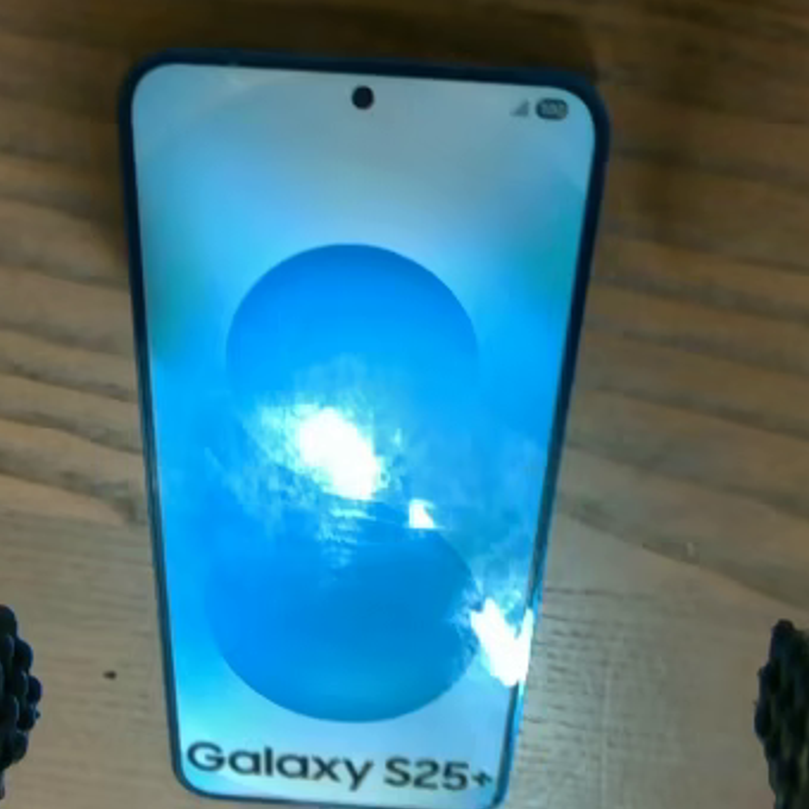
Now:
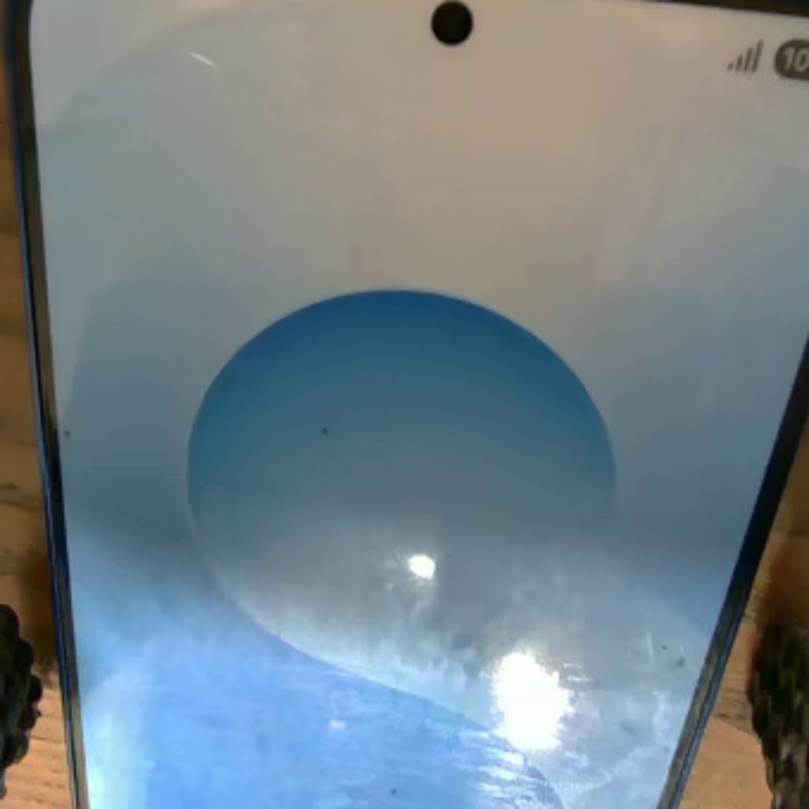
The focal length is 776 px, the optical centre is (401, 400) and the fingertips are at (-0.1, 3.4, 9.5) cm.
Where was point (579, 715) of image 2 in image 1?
[474, 508]
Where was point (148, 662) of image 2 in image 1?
[203, 490]
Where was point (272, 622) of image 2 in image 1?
[280, 458]
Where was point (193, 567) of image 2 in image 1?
[231, 422]
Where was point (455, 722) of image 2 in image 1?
[398, 518]
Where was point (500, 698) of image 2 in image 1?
[425, 499]
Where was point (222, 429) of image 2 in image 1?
[247, 330]
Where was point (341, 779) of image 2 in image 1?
[329, 564]
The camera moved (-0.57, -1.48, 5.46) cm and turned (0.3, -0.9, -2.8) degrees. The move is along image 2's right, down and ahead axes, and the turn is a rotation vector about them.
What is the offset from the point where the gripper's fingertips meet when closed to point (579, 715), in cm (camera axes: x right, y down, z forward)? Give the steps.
Match in image 1: (474, 508)
Lens distortion: small
With the camera's turn undone = (474, 508) rotated by (-0.3, 0.9, 2.8) degrees = (481, 516)
Parallax in y = 516 - 715 = -199 px
Pixels from centre = 516 - 400 = 116 px
Depth = (focal length * move down - pixels from centre * move ahead) / parallax = (776 * (-1.48) - 116 * 5.46) / (-199) = (-1148.48 - 633.36) / (-199) = -1781.84 / (-199) = 9.0 cm
Right of the camera = (x - centre x) * depth / focal length = (579 - 401) * 9.0 / 776 = 2.1 cm
Down from the camera = (y - centre y) * depth / focal length = (715 - 400) * 9.0 / 776 = 3.7 cm
From the fingertips = (right, down, depth) - fingertips = (2.1, 3.7, 9.0) - (-0.1, 3.4, 9.5) = (2.2, 0.3, -0.5) cm
Between the fingers? maybe
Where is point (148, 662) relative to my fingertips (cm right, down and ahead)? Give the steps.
Match in image 1: (203, 490)
Lens distortion: small
With the camera's turn undone = (203, 490) rotated by (-0.3, 0.9, 2.8) degrees = (212, 484)
Parallax in y = 484 - 662 = -178 px
Pixels from centre = 484 - 400 = 84 px
Depth = (focal length * move down - pixels from centre * move ahead) / parallax = (776 * (-1.48) - 84 * 5.46) / (-178) = (-1148.48 - 458.64) / (-178) = -1607.12 / (-178) = 9.0 cm
Right of the camera = (x - centre x) * depth / focal length = (148 - 401) * 9.0 / 776 = -2.9 cm
Down from the camera = (y - centre y) * depth / focal length = (662 - 400) * 9.0 / 776 = 3.0 cm
From the fingertips = (right, down, depth) - fingertips = (-2.9, 3.0, 9.0) - (-0.1, 3.4, 9.5) = (-2.8, -0.4, -0.5) cm
Between the fingers? maybe
